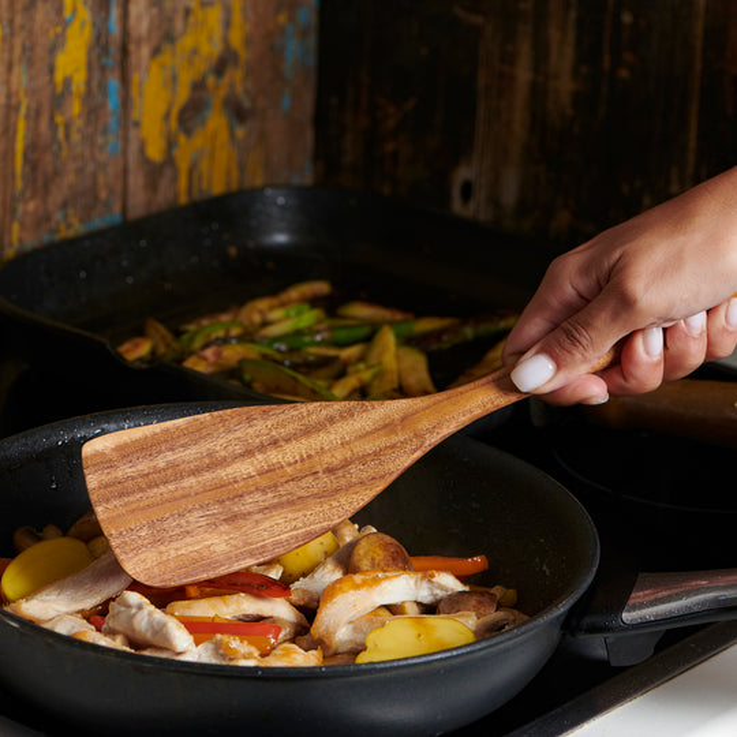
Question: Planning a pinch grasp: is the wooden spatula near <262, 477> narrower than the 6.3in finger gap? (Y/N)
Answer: Y

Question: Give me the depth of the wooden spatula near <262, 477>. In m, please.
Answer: 0.736

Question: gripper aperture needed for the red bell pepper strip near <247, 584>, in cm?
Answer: 1.0

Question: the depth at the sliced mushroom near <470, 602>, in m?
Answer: 0.705

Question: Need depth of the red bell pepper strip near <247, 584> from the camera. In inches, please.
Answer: 28.6

